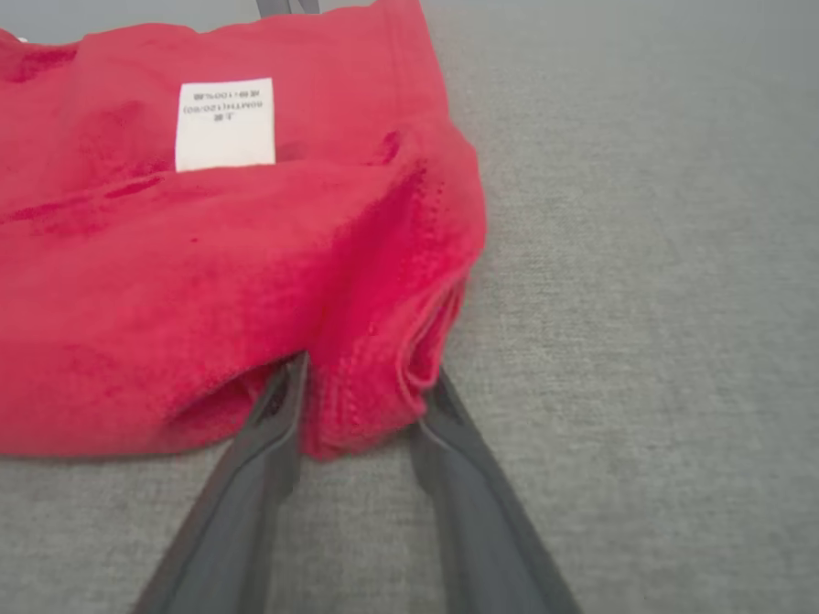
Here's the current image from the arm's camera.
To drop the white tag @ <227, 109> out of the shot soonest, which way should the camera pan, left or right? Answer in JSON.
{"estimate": "right"}

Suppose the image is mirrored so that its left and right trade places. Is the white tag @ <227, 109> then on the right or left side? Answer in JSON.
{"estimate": "right"}

